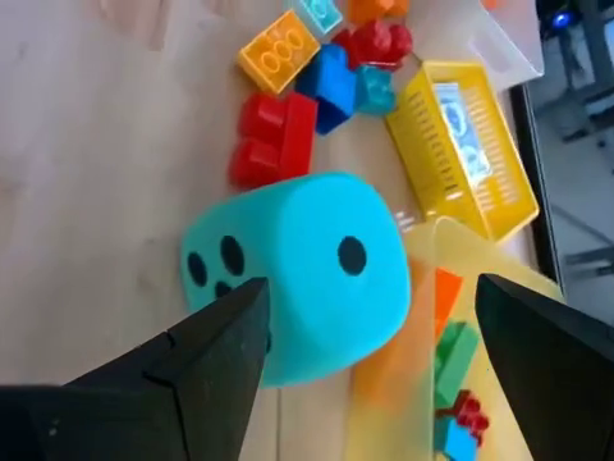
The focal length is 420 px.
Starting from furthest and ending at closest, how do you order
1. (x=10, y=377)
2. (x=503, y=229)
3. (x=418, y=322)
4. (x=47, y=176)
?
(x=503, y=229) → (x=418, y=322) → (x=47, y=176) → (x=10, y=377)

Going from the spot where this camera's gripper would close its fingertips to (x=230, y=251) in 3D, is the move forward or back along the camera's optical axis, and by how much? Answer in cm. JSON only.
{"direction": "forward", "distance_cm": 6.1}

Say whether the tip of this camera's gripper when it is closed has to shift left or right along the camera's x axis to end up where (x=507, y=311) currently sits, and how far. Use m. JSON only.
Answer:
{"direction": "right", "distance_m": 0.026}

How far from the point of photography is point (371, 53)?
321 millimetres

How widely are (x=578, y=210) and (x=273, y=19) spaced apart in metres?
3.217

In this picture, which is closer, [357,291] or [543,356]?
[543,356]

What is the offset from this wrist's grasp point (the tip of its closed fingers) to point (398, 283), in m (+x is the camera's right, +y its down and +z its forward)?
(0.022, 0.006, 0.084)

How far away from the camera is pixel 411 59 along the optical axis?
40.9 cm

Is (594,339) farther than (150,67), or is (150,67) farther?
(150,67)

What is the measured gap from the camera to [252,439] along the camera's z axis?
0.213 metres

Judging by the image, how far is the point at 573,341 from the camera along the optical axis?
0.230 feet

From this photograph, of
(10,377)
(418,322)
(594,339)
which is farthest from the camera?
(418,322)

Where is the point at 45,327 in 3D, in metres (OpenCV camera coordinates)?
(-0.103, 0.038, 0.174)

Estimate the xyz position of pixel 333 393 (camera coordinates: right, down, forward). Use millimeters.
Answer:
(16, 98, 250)

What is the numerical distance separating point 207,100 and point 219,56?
3.4 cm

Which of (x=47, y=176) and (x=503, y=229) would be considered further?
(x=503, y=229)

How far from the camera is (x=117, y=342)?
18.8cm

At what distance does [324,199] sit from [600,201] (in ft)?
12.461

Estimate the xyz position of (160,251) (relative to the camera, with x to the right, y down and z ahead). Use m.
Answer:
(-0.071, 0.010, 0.209)

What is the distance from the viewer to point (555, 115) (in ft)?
10.121

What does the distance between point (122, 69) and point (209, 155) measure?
2.34 inches

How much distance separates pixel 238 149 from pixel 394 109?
0.159m

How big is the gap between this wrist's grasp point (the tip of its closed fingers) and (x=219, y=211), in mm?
92

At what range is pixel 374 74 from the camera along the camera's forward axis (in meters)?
0.325

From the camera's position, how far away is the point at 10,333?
167mm

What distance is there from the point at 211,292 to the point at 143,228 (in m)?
0.051

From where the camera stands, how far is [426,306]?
0.741 feet
